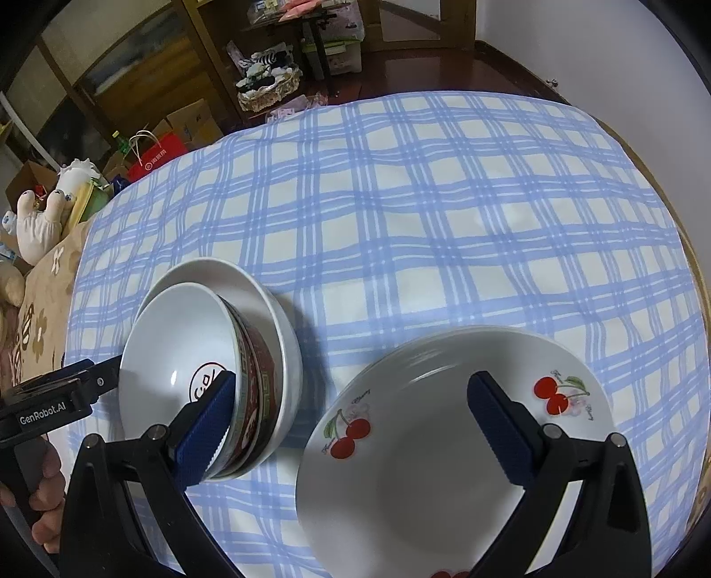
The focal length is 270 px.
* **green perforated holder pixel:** not in the image
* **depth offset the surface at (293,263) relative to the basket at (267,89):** -24.1 inches
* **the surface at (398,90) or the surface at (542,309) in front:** the surface at (542,309)
